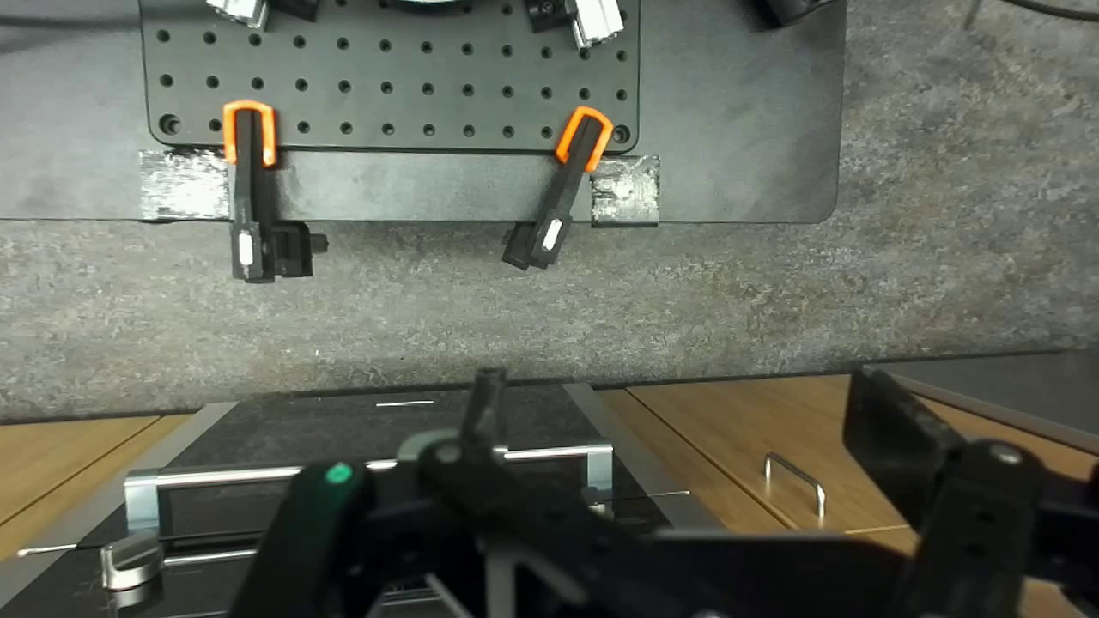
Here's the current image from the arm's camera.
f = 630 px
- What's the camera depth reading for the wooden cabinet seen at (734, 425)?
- 0.916 meters
